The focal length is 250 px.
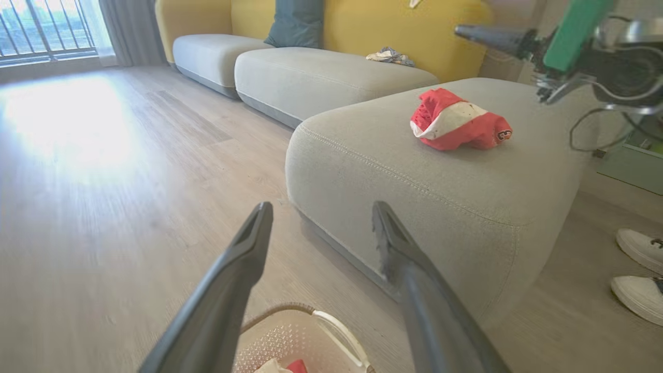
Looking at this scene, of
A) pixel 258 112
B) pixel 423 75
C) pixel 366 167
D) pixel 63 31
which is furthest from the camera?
pixel 63 31

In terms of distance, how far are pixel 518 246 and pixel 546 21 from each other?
4.238ft

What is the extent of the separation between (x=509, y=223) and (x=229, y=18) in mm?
2789

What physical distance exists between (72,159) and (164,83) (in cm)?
125.4

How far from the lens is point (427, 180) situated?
16.61 inches

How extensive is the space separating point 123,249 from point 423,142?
0.81 metres

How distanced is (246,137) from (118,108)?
3.203 ft

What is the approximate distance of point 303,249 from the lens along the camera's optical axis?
2.387 feet

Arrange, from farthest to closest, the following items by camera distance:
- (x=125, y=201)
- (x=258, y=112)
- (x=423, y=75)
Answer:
1. (x=258, y=112)
2. (x=423, y=75)
3. (x=125, y=201)

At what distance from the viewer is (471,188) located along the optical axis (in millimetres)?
395

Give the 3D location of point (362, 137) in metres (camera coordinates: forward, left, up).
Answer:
(0.529, -0.069, 0.088)

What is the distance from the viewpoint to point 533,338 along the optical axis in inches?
21.88

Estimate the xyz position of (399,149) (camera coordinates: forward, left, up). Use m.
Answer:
(0.482, -0.133, 0.056)

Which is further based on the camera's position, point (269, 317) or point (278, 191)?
point (278, 191)

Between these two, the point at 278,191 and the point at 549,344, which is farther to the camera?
the point at 278,191

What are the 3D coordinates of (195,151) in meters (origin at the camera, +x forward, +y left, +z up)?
(1.147, 0.607, 0.125)

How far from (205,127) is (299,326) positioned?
1245 millimetres

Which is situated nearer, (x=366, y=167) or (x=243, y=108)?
(x=366, y=167)

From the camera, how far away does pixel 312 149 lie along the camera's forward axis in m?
0.58

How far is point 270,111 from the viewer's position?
1.40m

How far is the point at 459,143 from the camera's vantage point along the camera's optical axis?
0.45 meters

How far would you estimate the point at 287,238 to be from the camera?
29.92 inches

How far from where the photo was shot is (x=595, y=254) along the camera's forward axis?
2.538 feet
